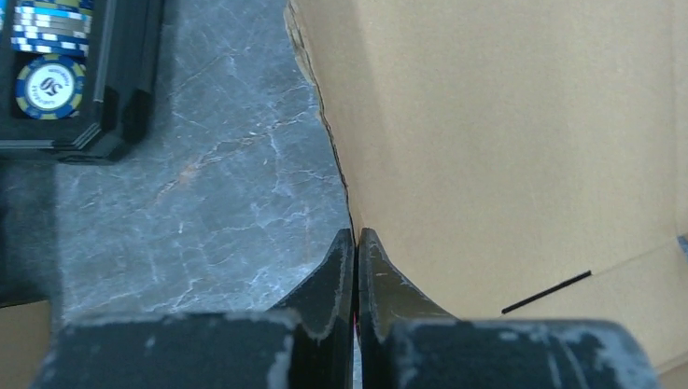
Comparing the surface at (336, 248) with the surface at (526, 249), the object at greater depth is the surface at (526, 249).
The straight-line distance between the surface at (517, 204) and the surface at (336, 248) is 14.3 centimetres.
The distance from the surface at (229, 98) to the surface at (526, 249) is 21.4 centimetres.
